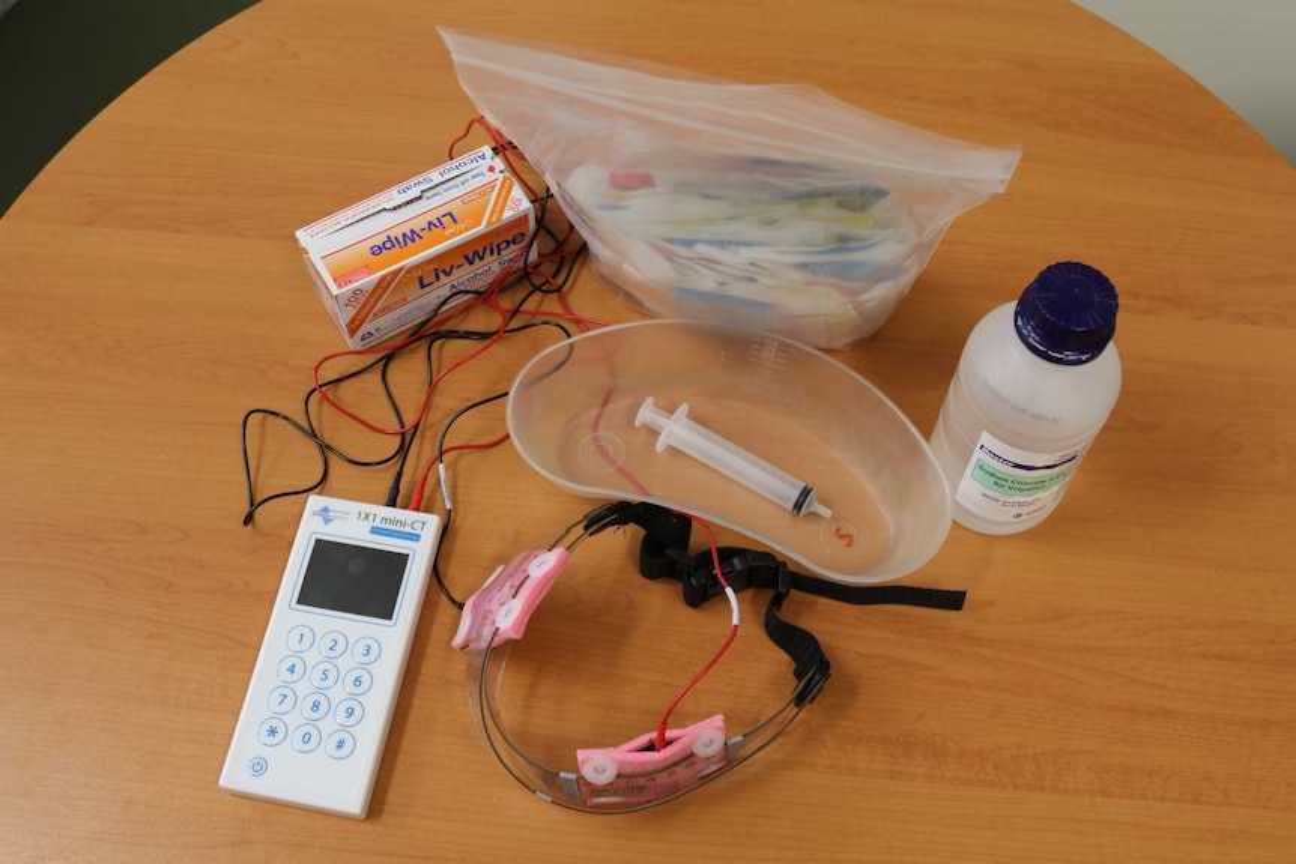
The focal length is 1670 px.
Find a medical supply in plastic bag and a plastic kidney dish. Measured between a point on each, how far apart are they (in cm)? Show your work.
Medical supply in plastic bag: pixel (729, 187), depth: about 86.3 cm
Plastic kidney dish: pixel (738, 441), depth: about 89.3 cm
Difference across the image: about 13.1 cm
Depth difference = 89.3 - 86.3 = 3.0 cm
Distance = sqrt(difference across the image^2 + depth difference^2) = sqrt(13.1^2 + 3.0^2) = 13.4 cm
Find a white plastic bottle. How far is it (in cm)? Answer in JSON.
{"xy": [1030, 400], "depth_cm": 77.0}
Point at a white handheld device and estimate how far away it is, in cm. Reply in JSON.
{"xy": [334, 658], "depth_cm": 80.6}
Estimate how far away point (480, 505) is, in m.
0.860
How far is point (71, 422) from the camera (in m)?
0.877
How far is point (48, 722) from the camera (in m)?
0.796
